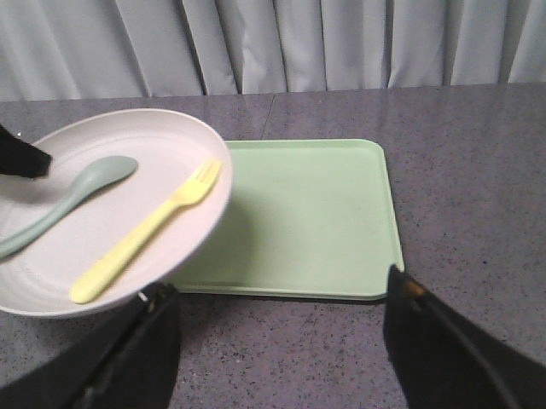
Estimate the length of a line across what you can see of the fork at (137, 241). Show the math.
Physical size ≈ 16.0 cm
Edge pixels: (73, 301), (220, 164)
Size in pixels = sqrt((220 - 73)^2 + (301 - 164)^2) = 201 px
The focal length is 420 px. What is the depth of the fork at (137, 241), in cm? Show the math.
Distance from the camera = focal length * physical size / size in pixels = 420 * 16.0 / 201 = 33.4 cm
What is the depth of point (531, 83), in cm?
68.4
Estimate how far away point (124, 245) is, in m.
0.33
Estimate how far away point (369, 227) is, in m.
0.42
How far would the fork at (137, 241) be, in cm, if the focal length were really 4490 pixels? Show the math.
Distance from the camera = focal length * physical size / size in pixels = 4490 * 16.0 / 201 = 357.4 cm
